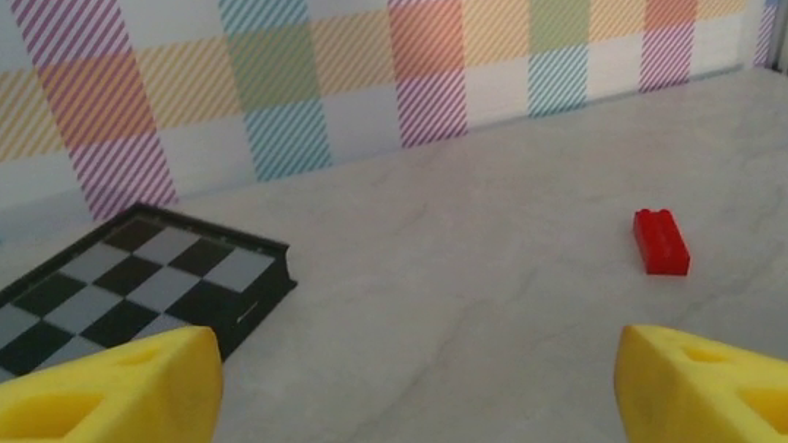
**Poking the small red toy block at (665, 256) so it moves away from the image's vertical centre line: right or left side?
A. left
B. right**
A

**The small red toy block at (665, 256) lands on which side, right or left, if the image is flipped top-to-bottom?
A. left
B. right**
B

